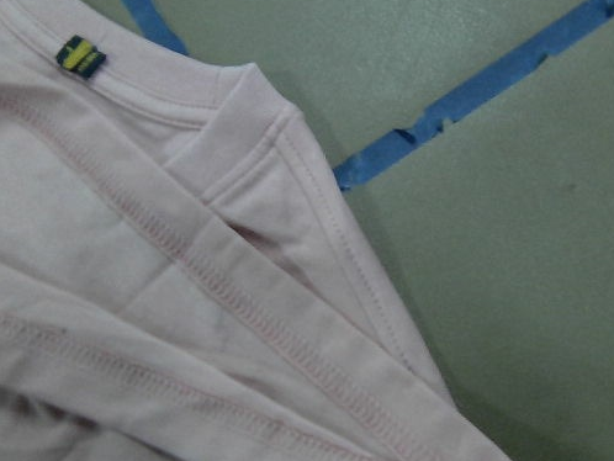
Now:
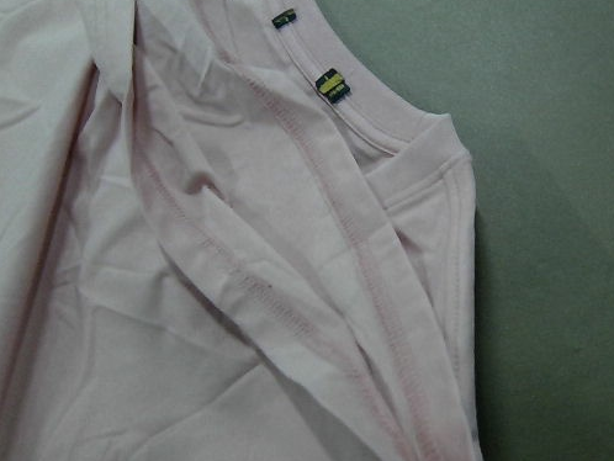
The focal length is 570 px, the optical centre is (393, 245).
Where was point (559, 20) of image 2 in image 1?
out of view
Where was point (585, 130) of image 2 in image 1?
out of view
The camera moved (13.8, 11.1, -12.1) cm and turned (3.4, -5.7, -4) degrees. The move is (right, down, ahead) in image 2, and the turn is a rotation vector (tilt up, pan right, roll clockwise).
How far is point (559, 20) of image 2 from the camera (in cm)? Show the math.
Match in image 1: out of view, so can't triangulate
Depth by eye ≈ 25.6 cm
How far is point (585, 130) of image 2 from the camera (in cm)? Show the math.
Match in image 1: out of view, so can't triangulate
Depth by eye ≈ 23.9 cm
